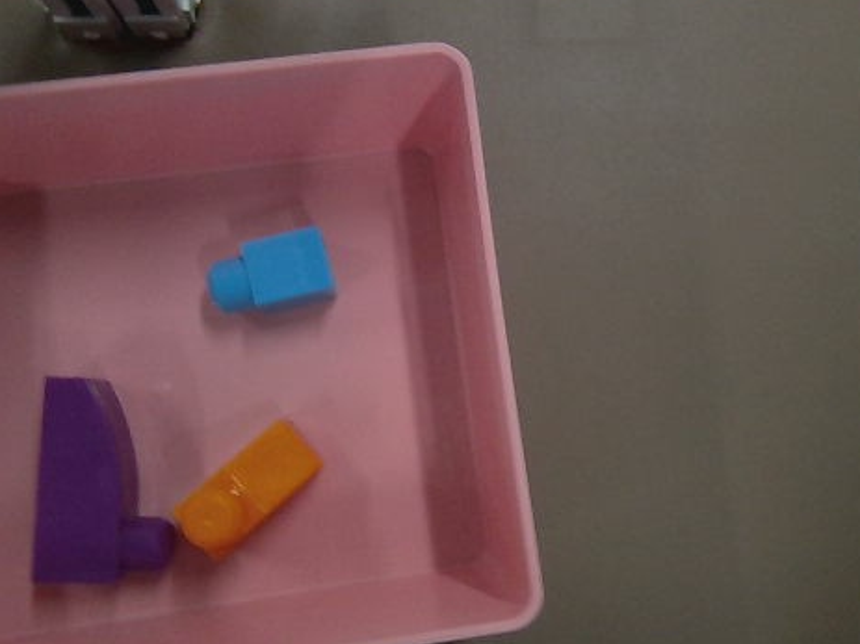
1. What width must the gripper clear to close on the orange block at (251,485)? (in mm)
32
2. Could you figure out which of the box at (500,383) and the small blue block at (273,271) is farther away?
small blue block
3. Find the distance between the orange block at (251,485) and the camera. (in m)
0.397
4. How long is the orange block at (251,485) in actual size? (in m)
0.071
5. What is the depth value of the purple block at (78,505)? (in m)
0.395
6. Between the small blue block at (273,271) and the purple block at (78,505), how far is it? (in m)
0.140
